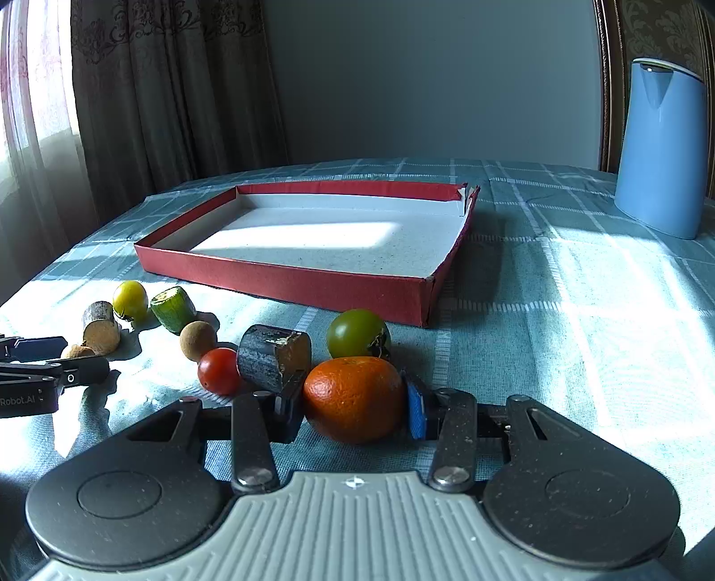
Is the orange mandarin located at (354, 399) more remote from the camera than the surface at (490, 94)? no
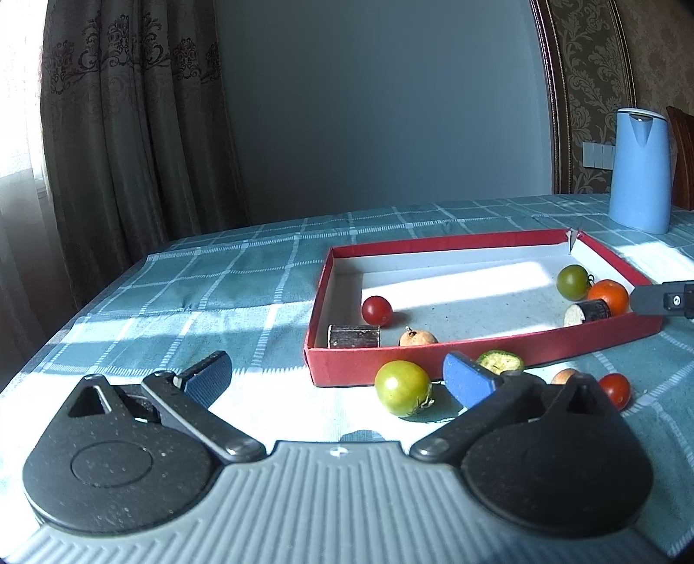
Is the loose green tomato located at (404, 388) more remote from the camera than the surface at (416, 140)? no
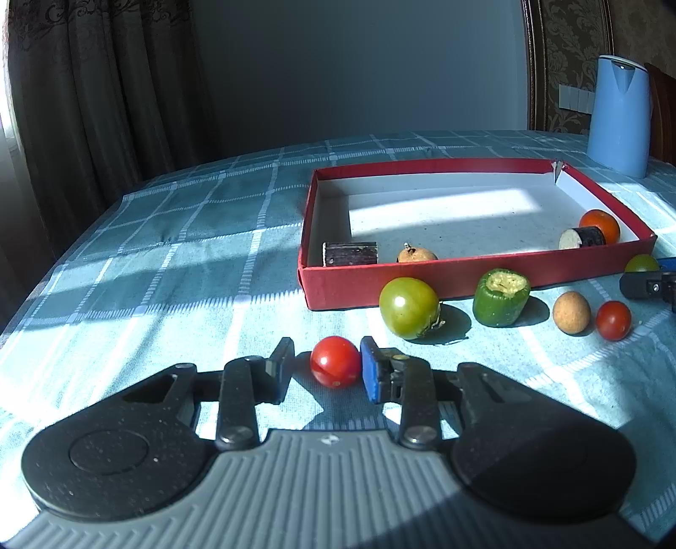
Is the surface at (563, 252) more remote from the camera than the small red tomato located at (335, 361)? yes
